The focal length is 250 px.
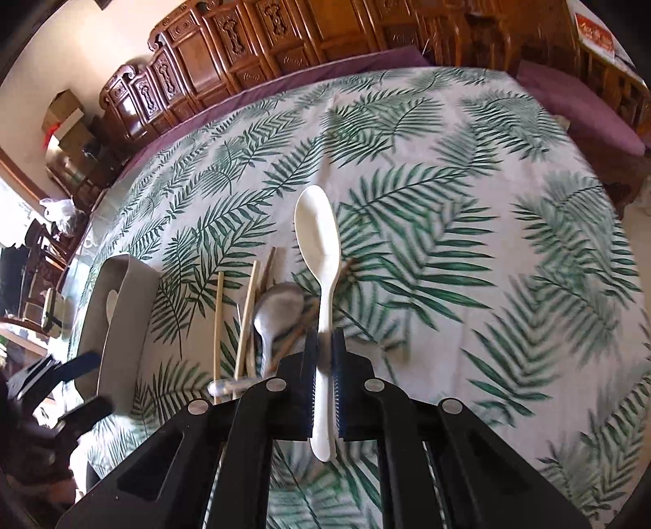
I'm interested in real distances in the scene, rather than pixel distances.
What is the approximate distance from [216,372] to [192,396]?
40 mm

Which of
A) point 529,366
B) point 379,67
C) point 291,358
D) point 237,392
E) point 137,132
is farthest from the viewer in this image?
point 137,132

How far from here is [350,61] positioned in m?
0.702

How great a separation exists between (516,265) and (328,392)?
166mm

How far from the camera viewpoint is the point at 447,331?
0.153m

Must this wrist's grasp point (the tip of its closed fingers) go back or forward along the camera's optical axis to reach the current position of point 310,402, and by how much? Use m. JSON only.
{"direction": "back", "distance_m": 0.056}

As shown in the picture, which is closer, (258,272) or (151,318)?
(258,272)

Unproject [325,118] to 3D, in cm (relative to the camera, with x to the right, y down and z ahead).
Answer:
(0.2, -23.1, 31.9)

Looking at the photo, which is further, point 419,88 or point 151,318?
point 419,88

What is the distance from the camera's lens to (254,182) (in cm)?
29.5

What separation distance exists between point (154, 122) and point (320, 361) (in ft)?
5.778

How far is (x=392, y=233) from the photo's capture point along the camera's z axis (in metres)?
0.199

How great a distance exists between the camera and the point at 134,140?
47.42 inches

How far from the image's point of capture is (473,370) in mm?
135

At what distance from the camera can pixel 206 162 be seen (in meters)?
0.382

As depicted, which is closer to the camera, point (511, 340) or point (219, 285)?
point (511, 340)

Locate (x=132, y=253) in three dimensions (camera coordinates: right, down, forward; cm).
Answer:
(-33.6, -3.7, 34.6)

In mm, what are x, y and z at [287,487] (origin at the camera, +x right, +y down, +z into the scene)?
(-27, 157, 134)

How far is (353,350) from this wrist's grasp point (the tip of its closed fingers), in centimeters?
4.7

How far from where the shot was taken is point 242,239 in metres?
0.250

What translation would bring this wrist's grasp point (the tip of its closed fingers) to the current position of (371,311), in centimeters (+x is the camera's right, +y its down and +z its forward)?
(3.3, -1.0, 4.8)

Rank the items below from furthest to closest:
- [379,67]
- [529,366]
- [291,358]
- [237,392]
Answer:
1. [379,67]
2. [237,392]
3. [529,366]
4. [291,358]

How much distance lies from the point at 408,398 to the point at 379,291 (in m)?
0.115

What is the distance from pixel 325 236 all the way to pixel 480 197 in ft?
0.497

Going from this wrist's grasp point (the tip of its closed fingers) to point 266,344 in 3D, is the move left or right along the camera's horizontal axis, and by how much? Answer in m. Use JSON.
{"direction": "left", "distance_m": 0.045}

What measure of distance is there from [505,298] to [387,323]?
3.59 inches

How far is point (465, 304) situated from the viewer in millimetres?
156
